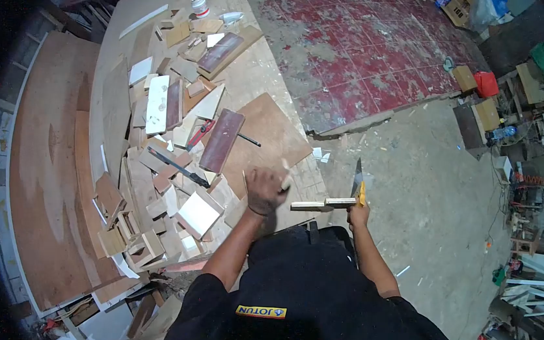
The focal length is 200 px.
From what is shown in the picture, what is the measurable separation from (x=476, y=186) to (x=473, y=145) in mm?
452

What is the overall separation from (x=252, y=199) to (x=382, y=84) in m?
1.426

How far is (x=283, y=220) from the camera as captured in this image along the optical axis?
0.709 m

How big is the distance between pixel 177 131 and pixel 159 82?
28.0 centimetres

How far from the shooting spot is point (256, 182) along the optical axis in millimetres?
445

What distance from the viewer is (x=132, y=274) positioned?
0.720 meters

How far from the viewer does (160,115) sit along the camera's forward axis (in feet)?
2.430

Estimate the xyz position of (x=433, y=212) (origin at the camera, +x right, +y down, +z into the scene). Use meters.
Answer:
(1.444, 0.369, 1.343)

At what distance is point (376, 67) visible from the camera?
130.4 cm

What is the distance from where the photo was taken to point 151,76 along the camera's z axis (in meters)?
0.779

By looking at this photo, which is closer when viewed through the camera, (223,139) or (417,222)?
(223,139)

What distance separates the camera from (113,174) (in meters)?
0.713

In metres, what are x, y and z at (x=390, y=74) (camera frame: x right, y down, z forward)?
(0.945, -0.811, 1.295)

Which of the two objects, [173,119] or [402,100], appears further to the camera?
[402,100]

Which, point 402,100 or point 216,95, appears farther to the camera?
point 402,100

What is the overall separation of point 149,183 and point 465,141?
2.594 metres

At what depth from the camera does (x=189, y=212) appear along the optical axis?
2.277 feet

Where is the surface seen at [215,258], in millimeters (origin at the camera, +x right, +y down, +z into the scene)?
(-140, 210, 439)

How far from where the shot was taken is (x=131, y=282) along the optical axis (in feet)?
3.776

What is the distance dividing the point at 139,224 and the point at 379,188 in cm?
155.0

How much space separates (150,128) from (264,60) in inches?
21.89
